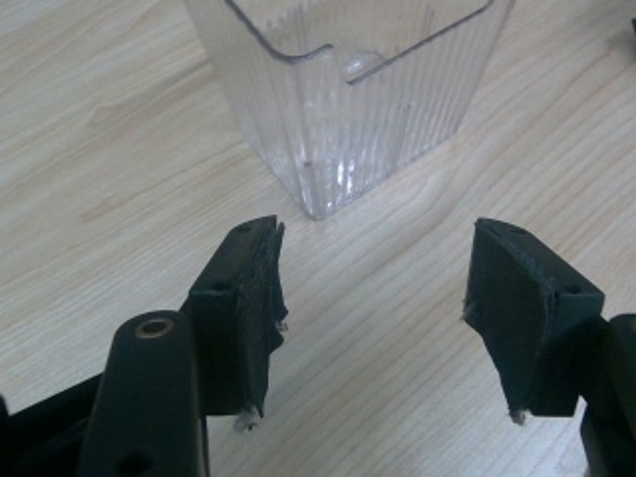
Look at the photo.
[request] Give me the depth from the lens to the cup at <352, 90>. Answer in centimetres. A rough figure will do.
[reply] 14
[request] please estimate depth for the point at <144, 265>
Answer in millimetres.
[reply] 212
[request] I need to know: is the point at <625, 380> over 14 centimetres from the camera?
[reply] nope
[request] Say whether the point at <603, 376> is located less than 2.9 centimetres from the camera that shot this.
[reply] nope
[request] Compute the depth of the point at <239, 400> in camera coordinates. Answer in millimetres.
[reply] 80
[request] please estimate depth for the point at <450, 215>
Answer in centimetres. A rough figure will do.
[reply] 21
